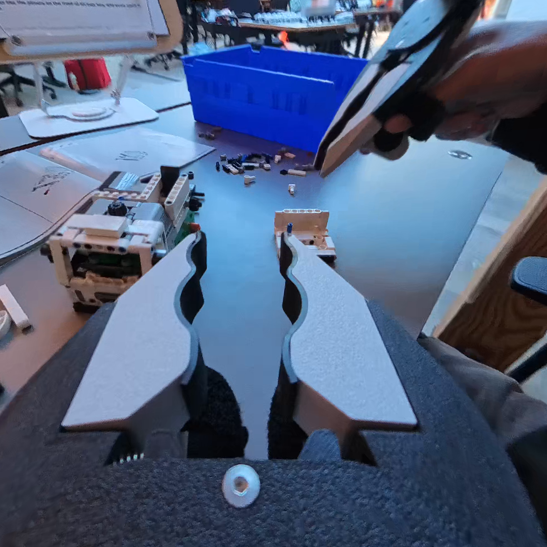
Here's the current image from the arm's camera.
Q: Let me know whether the spot at (277, 250) is farther from the camera than 22 centimetres. Answer yes or no.
A: Yes
Q: Work out whether the spot at (274, 400) or the spot at (404, 402) is the more distant one.
A: The spot at (274, 400)
Q: What's the distance to the spot at (58, 471) from the camera position, in centimeters? No need to be exact.
A: Around 5 centimetres
Q: How much distance separates the camera from the spot at (234, 258), in centimeters? No need to be exact.
A: Around 30 centimetres
Q: Judging by depth only, is the spot at (250, 3) nearer to the viewer than the spot at (85, 216)? Answer yes or no.
A: No
